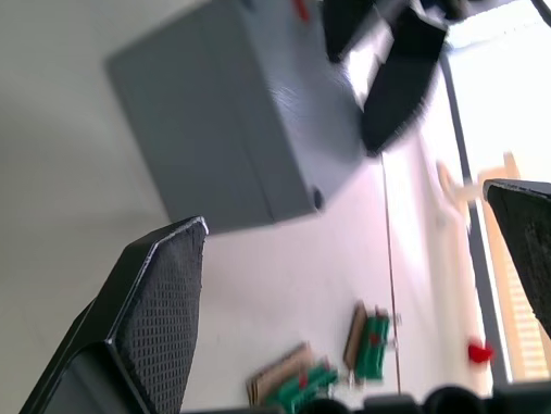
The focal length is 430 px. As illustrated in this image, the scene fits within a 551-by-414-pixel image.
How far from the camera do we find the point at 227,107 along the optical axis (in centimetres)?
12.0

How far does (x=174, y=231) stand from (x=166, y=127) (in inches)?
1.97

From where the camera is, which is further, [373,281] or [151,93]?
[373,281]

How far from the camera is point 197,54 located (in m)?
0.117

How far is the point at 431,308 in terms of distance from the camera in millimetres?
452

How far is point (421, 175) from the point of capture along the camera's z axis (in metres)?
0.547

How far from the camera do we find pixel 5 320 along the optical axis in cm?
9.4

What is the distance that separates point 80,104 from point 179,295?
0.064 meters

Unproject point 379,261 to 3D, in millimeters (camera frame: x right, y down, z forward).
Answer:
(81, 42, 328)

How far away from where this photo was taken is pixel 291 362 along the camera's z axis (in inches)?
7.39

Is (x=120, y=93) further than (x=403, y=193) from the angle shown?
No

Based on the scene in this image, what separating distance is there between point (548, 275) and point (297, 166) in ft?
0.218

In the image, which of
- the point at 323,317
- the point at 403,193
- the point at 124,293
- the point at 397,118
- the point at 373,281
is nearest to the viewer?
the point at 124,293

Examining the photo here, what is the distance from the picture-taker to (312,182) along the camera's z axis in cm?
12.4

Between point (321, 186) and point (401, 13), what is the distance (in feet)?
0.284

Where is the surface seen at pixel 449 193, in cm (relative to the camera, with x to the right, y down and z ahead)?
(23.5, -1.8, 56.2)

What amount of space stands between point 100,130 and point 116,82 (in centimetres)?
1.8

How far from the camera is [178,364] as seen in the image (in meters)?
0.080

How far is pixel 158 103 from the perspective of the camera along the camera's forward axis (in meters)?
0.128

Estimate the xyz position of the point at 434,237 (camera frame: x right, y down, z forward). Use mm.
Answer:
(207, 40, 545)

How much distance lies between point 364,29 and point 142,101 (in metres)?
0.072

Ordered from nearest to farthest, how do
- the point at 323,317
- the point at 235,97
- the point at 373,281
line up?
the point at 235,97 → the point at 323,317 → the point at 373,281
